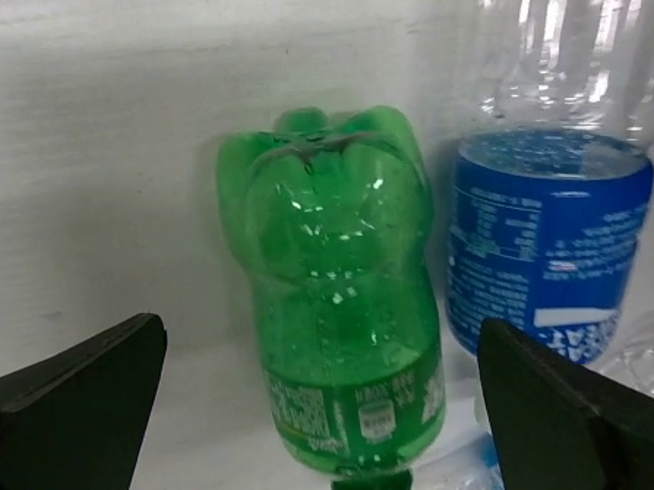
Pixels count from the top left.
Q: Need depth of the green bottle at (341, 304) from the camera. (Unit: millimetres) A rough figure will do.
A: Maybe 161 millimetres.
Q: the depth at point (403, 161) (millimetres)? A rough figure will do.
A: 157 millimetres, roughly.
Q: From the camera, how far is point (259, 461) (millimetres)? A rough figure will do.
A: That's 244 millimetres.
